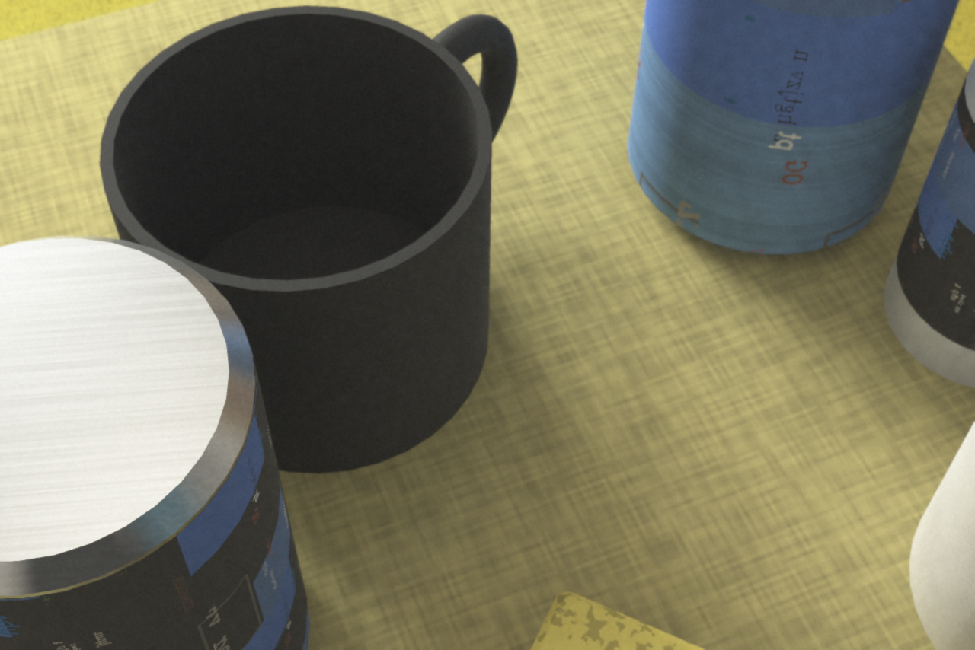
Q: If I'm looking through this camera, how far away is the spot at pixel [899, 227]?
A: 40.6 cm
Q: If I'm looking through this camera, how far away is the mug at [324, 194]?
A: 39.9 cm
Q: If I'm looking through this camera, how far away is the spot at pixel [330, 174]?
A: 39.2 cm
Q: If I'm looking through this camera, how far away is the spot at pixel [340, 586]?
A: 33.7 cm
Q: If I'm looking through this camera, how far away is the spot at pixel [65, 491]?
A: 22.7 cm
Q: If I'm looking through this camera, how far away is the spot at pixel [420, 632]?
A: 33.0 cm
